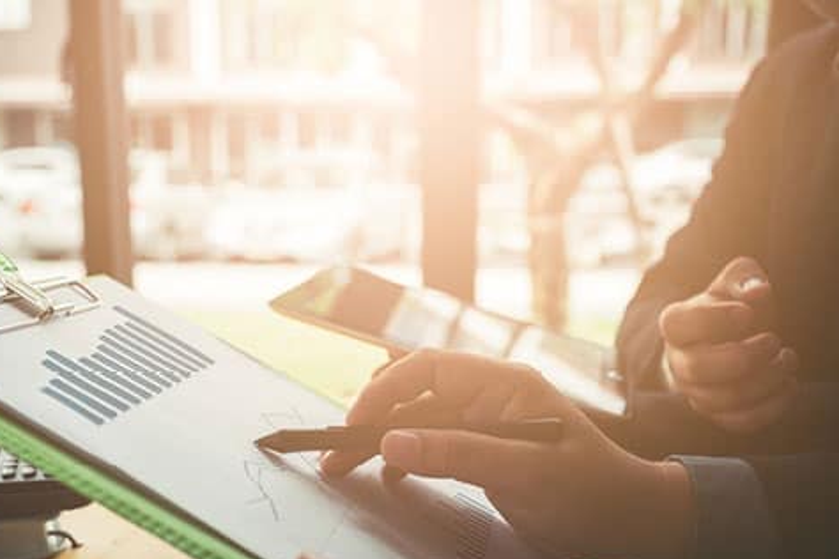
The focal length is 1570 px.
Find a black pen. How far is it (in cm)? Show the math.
Position in the image: (376, 436)
Endpoints: (255, 443), (560, 428)
Span in the image = √((560 − 255)² + (443 − 428)²) = 305 px
Physical span ≈ 11.4 cm
Distance = focal length × physical span / span in the image = 1570 × 11.4 / 305 = 58.7 cm
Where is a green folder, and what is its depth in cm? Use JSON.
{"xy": [209, 549], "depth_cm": 49.8}
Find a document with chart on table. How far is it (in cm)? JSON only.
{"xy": [211, 453], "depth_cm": 56.6}
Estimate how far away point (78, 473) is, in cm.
51.3
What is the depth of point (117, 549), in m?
0.703
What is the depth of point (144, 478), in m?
0.519
